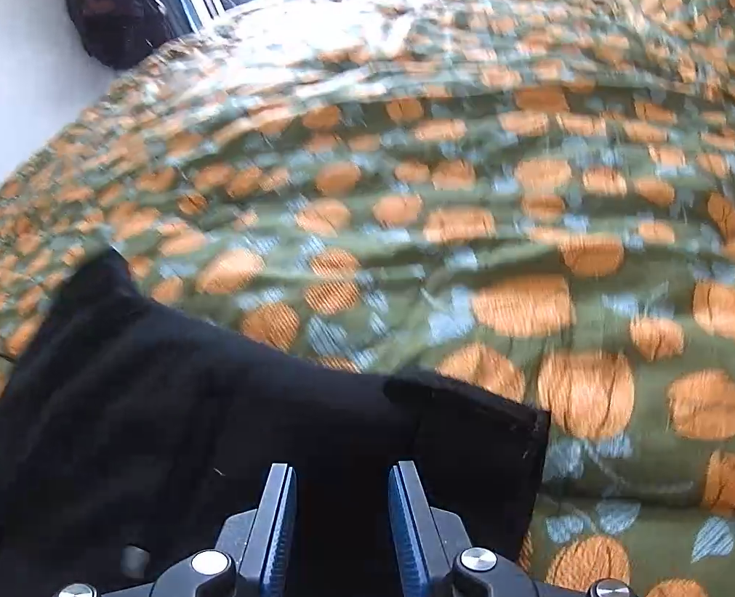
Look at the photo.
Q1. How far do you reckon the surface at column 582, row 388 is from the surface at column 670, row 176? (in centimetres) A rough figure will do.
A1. 22 centimetres.

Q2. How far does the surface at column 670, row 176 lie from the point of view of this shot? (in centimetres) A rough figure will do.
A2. 28 centimetres.

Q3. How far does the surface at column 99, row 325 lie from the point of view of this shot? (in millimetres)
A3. 206 millimetres.

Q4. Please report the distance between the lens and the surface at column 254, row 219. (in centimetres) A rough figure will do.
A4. 35 centimetres.

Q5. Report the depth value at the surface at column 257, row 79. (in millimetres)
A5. 631 millimetres.

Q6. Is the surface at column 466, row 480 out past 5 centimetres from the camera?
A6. Yes.

